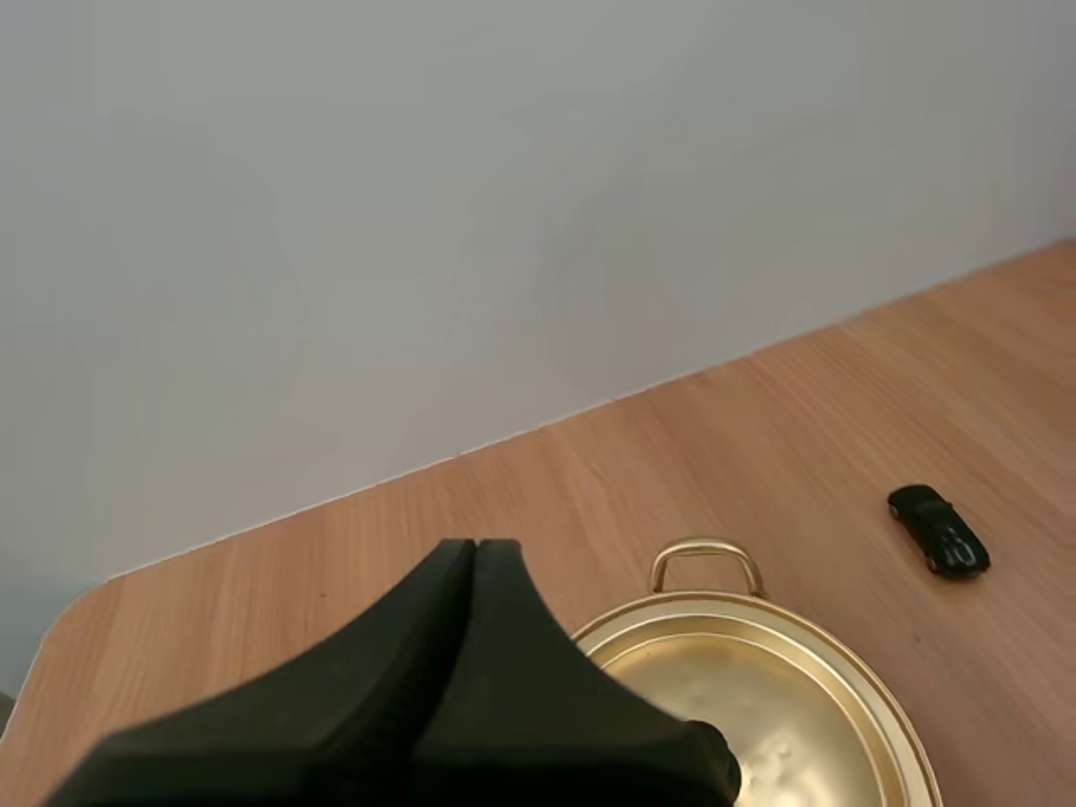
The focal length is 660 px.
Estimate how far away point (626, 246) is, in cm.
46.7
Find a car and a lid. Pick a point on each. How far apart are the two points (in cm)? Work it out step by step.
Car: pixel (959, 555), depth ~ 35.8 cm
Lid: pixel (816, 730), depth ~ 26.6 cm
Gap across the image ~ 12.7 cm
Depth gap = 35.8 - 26.6 = 9.2 cm
Total distance = sqrt(gap across the image**2 + depth gap**2) = sqrt(12.7**2 + 9.2**2) = 15.7 cm
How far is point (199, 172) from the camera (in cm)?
36.2
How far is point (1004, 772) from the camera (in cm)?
29.6
